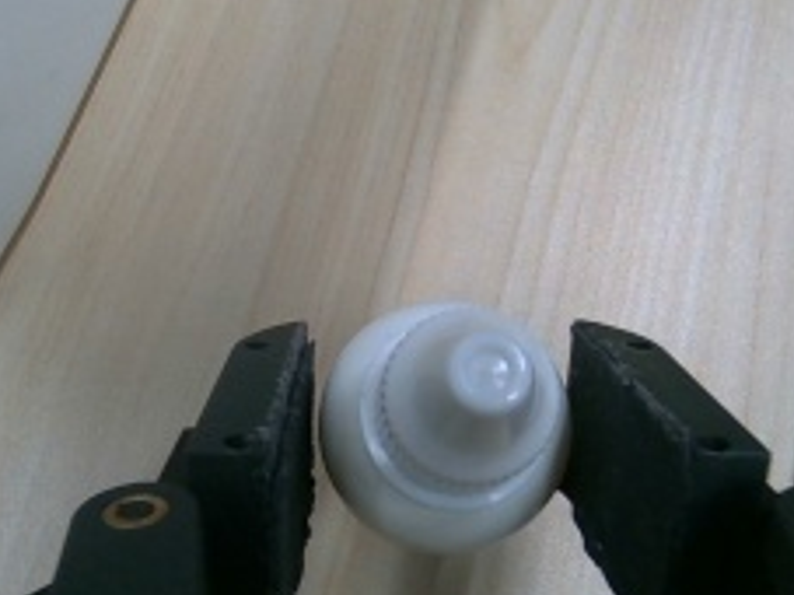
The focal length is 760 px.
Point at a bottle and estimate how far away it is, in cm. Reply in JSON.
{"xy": [442, 421], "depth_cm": 8.1}
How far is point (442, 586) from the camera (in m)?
0.14
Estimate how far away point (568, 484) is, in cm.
9.8
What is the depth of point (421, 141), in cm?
15.4
